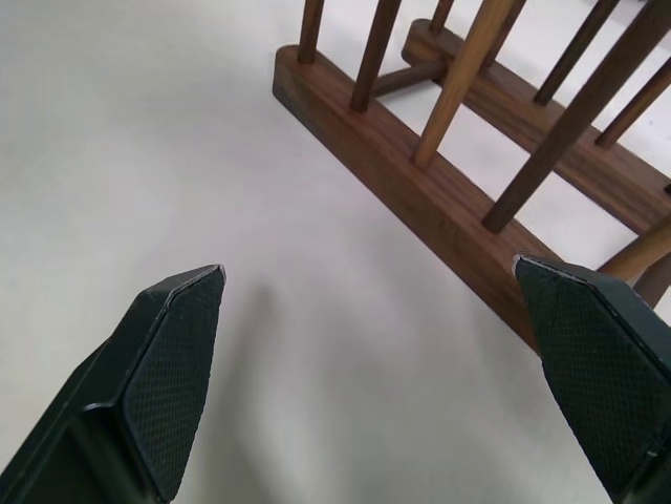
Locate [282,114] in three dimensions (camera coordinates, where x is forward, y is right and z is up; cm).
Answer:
(19.5, -2.2, 6.4)

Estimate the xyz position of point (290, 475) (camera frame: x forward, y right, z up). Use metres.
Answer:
(0.104, -0.010, -0.057)

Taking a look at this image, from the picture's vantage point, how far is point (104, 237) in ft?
0.445

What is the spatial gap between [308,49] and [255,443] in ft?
0.540

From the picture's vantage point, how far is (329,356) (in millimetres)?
125

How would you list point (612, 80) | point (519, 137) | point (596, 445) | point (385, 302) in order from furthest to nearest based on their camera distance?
point (519, 137) > point (385, 302) > point (612, 80) > point (596, 445)

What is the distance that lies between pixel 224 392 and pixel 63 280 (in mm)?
61

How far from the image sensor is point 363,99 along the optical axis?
0.575ft

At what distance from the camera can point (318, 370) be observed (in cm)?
12.2

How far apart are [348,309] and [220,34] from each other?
17.6 centimetres

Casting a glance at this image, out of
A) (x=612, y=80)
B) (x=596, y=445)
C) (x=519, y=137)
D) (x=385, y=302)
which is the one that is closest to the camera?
(x=596, y=445)

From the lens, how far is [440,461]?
112mm

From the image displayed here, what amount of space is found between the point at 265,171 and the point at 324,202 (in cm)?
2.8

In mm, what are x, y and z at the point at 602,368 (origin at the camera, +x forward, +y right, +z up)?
(70, 47, -20)

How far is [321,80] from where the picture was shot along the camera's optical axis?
0.184 meters

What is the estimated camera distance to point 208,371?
8.8cm

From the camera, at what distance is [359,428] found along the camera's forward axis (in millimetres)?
114

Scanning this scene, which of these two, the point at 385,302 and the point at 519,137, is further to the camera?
the point at 519,137

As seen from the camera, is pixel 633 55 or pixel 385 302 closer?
pixel 633 55

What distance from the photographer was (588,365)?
73mm

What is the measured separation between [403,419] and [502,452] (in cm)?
2.9

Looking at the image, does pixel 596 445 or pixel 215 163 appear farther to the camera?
pixel 215 163

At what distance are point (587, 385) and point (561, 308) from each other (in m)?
0.015
